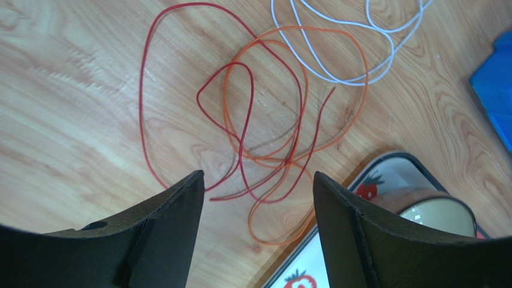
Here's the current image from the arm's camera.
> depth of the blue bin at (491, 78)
approx. 25.6 centimetres
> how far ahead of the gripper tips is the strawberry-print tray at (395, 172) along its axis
approx. 8.3 centimetres
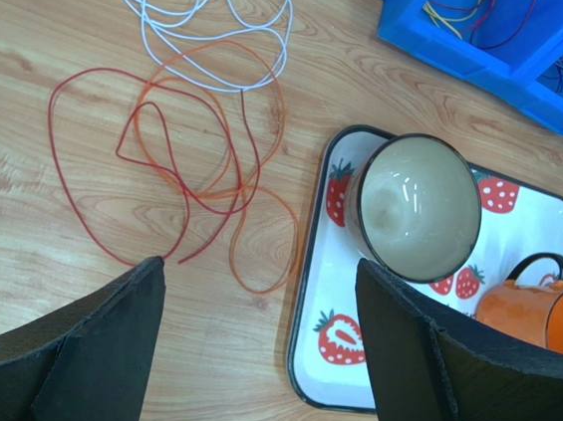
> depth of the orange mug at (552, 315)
approx. 42.4 centimetres
